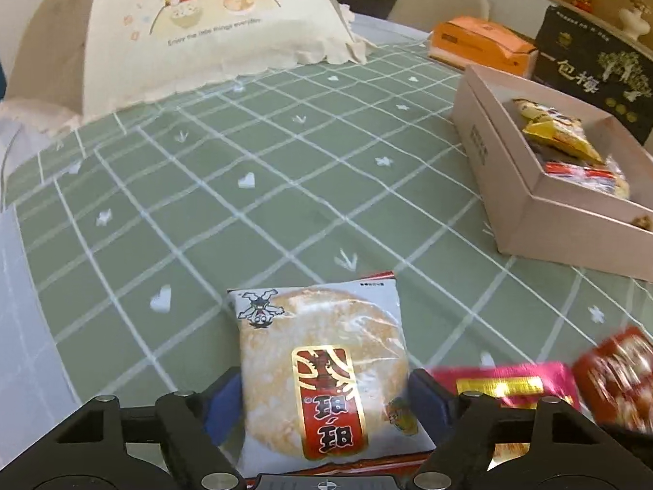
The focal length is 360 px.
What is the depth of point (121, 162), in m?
0.26
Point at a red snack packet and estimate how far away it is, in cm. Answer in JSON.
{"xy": [628, 385], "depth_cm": 14.9}
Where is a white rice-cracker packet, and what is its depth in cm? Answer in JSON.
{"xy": [323, 351], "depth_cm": 14.1}
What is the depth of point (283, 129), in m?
0.29
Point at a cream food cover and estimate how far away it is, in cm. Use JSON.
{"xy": [165, 33], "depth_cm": 31.4}
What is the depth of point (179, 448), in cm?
7.0
